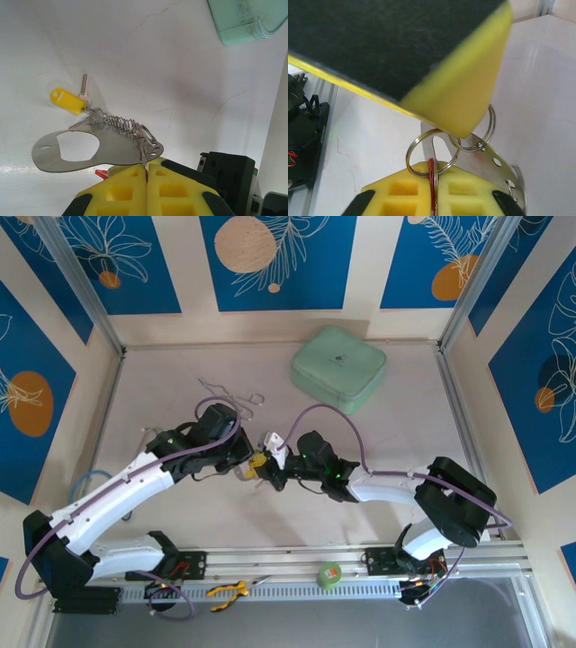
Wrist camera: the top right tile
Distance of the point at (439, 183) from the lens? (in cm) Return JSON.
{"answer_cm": 6.9}
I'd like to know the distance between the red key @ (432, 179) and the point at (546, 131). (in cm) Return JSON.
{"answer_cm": 27.0}
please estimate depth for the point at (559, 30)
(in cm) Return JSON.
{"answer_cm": 50.1}
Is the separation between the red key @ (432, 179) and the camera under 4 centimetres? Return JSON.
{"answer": false}
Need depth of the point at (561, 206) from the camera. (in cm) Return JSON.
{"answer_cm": 20.0}
